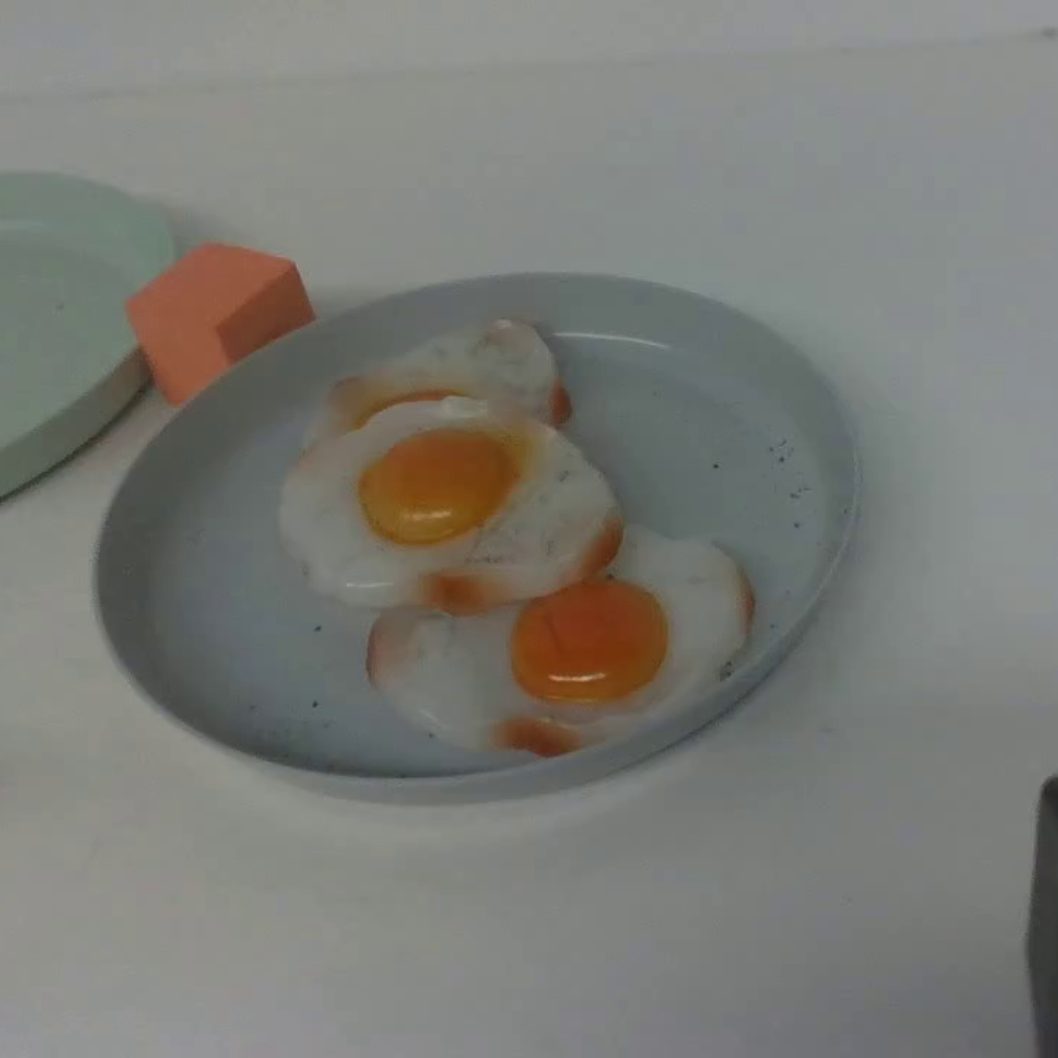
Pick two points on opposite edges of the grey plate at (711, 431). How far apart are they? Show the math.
Real size ≈ 18.7 cm
Opposite edges: (97, 577), (853, 502)
Size in the image = √((853 - 97)² + (577 - 502)²) = 760 px
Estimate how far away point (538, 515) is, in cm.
32.4
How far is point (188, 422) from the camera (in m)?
0.36
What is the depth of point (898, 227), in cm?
44.5
